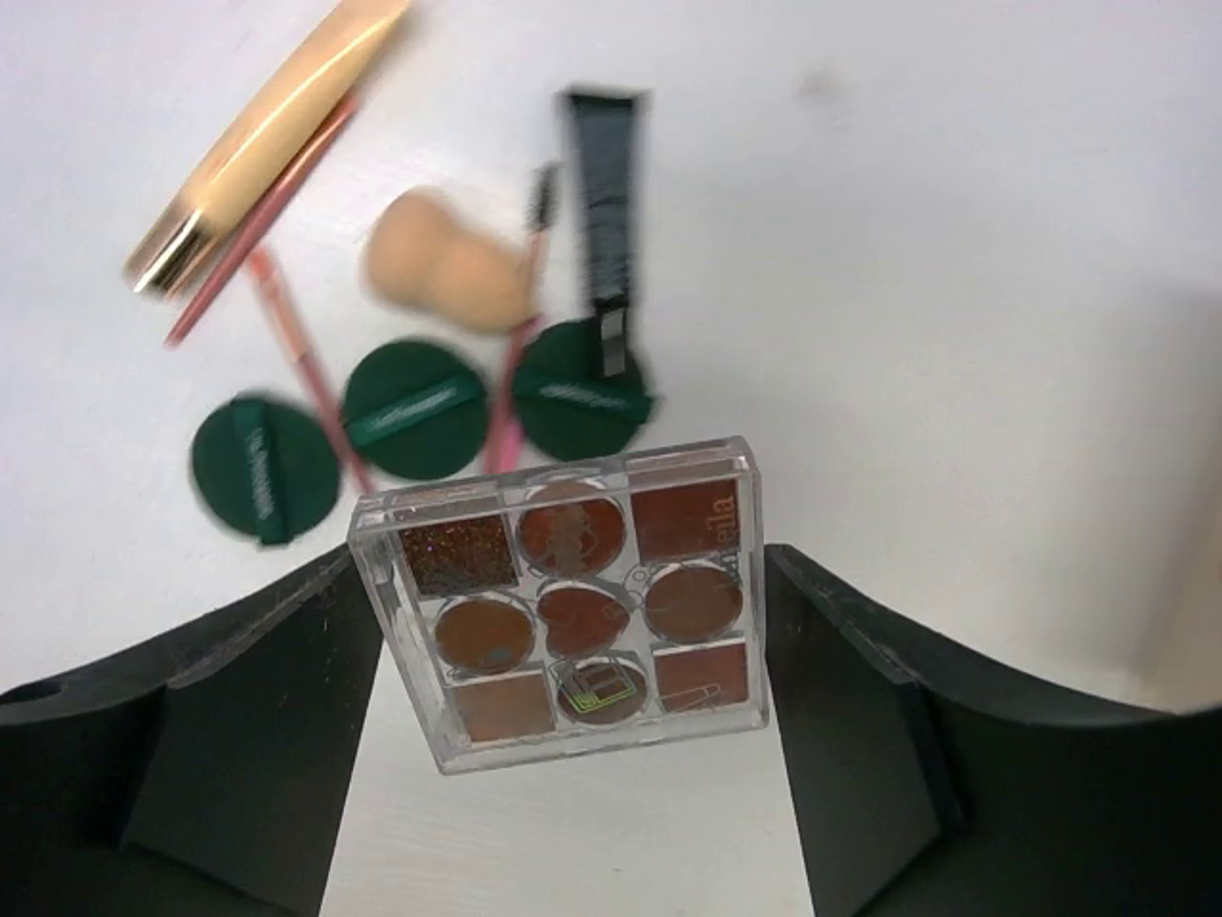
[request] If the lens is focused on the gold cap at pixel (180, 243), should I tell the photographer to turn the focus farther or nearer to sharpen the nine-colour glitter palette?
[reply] Nearer.
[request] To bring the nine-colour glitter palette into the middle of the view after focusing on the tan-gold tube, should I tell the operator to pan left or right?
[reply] Right.
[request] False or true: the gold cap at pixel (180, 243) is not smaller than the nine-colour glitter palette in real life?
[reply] False.
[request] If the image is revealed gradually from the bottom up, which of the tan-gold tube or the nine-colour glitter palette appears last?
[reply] The tan-gold tube.
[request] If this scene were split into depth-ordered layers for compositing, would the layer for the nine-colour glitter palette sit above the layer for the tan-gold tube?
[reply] Yes.
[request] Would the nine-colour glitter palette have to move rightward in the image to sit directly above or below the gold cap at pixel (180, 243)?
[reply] No.
